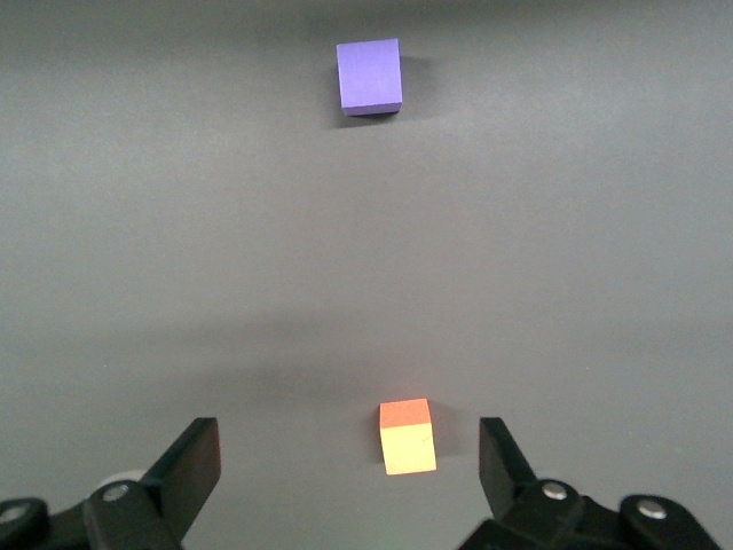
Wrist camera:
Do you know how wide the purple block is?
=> 61 mm
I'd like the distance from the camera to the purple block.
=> 436 mm
